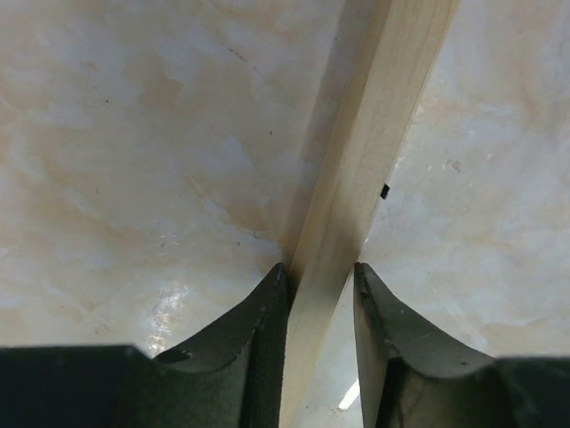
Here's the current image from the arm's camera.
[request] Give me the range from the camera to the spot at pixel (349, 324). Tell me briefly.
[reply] I'd estimate 6.6 inches.
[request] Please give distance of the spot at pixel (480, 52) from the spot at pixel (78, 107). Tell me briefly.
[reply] Around 4.4 inches, point to point.
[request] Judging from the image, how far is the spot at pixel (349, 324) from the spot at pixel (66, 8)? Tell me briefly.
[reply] My estimate is 5.3 inches.
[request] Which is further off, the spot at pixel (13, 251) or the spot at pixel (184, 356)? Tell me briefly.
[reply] Probably the spot at pixel (13, 251).
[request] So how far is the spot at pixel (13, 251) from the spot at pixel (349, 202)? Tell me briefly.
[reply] I get 4.1 inches.
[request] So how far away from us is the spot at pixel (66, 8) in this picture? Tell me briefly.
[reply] 4.1 inches from the camera.
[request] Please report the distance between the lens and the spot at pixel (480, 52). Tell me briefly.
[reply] Close to 4.6 inches.
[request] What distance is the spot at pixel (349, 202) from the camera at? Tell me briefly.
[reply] About 5.1 inches from the camera.
